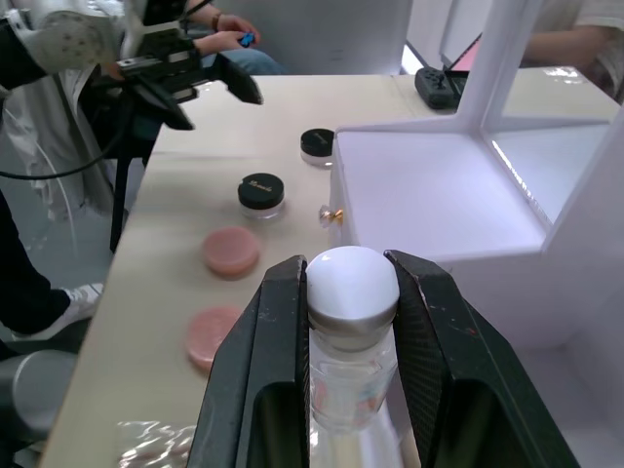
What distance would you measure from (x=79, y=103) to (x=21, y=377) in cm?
89.7

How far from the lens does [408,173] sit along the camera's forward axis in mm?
295

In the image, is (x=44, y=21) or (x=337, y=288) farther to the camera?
(x=44, y=21)

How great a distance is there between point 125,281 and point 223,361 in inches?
13.55

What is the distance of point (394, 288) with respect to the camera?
8.4cm

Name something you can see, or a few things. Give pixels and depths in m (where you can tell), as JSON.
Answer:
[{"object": "organizer", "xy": [459, 196], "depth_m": 0.274}, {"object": "clear bottle", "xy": [351, 375]}]

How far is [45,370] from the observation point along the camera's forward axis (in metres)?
0.41

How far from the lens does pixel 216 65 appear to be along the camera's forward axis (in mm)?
383

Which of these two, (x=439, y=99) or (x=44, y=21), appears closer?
(x=44, y=21)

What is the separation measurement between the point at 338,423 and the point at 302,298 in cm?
7.4

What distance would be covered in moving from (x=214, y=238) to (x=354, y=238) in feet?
0.61

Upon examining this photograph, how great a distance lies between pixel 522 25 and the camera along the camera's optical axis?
0.28 meters

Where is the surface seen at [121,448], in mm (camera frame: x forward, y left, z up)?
(261, 133, -151)

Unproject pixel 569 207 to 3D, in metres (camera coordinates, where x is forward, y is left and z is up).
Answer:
(0.206, -0.137, 0.011)

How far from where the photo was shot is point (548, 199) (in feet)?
0.83

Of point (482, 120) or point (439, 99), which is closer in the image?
point (482, 120)

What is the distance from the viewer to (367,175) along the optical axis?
0.29 metres

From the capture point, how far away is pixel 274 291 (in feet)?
0.25
